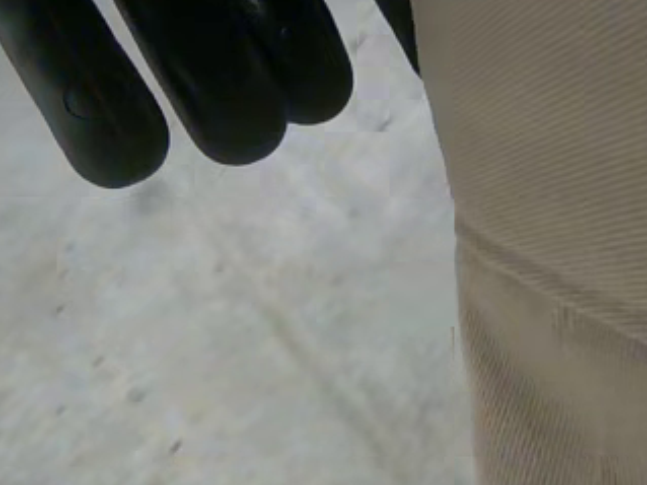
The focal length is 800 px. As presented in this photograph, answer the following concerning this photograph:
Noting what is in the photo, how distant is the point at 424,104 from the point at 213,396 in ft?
1.245

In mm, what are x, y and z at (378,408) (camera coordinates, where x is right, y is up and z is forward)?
(45, -136, 669)

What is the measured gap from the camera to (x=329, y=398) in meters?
0.681

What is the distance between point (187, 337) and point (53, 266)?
7.53 inches

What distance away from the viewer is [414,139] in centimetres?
82.3

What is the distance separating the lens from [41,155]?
94.0 cm

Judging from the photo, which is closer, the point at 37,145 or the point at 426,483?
the point at 426,483

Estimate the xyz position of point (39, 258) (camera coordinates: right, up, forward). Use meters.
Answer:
(-0.299, -0.016, 0.845)

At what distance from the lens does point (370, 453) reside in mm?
651

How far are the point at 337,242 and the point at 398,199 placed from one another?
0.243ft

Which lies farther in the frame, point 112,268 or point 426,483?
point 112,268

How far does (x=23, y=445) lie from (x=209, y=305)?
0.202 meters

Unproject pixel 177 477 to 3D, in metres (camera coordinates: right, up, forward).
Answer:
(-0.119, -0.191, 0.667)

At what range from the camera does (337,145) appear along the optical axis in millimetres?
841

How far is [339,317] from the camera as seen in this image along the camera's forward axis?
72.2 centimetres

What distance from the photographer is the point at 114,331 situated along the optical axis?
76.4cm

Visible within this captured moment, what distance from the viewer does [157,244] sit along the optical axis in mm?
815

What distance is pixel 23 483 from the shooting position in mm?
693

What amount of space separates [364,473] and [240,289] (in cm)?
21.2

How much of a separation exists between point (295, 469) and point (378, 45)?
1.645 feet
